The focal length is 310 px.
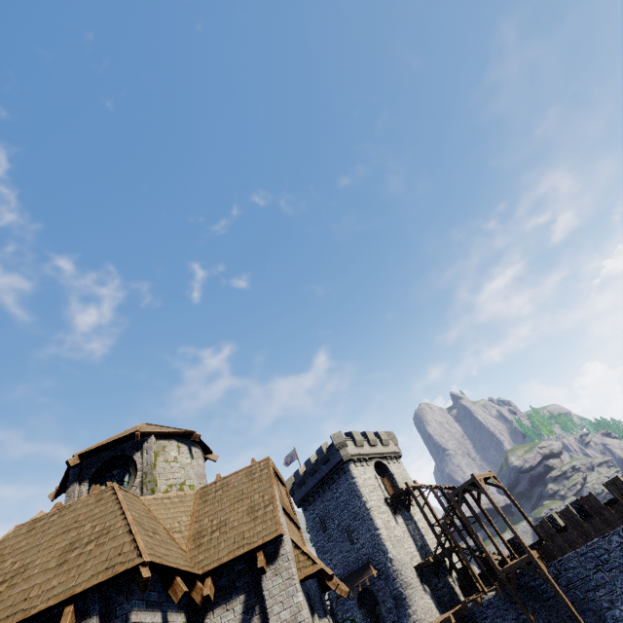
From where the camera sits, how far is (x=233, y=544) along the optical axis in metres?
9.38

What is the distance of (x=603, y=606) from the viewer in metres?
20.6

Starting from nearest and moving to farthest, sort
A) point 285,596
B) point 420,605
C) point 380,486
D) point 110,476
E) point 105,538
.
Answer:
point 105,538 → point 285,596 → point 110,476 → point 420,605 → point 380,486

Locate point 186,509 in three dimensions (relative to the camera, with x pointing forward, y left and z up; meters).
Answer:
(11.30, 4.54, -7.19)

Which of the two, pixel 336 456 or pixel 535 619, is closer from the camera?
pixel 535 619

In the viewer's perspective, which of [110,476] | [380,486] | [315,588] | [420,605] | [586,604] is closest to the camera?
[315,588]

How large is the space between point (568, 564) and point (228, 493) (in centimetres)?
2647

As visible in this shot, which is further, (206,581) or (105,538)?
(206,581)

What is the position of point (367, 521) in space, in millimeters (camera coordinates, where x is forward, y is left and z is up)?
(30953, -5562, -20845)

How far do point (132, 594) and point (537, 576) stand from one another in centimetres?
2986

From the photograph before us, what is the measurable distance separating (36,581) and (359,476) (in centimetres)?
3121

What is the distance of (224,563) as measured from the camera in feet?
29.0

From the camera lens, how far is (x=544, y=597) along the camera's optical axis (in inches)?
896

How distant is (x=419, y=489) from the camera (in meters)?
33.9

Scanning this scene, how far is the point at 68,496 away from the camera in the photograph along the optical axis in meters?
12.0

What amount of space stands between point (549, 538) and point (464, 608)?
8814mm

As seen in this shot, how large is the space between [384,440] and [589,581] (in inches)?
827

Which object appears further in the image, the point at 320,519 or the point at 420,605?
the point at 320,519

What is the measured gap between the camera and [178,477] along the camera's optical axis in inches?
505

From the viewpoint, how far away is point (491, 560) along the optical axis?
2470 centimetres

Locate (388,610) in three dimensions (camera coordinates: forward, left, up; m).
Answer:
(27.31, -6.79, -26.25)

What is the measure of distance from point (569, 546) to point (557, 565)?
1725 mm

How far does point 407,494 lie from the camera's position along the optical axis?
34.4m
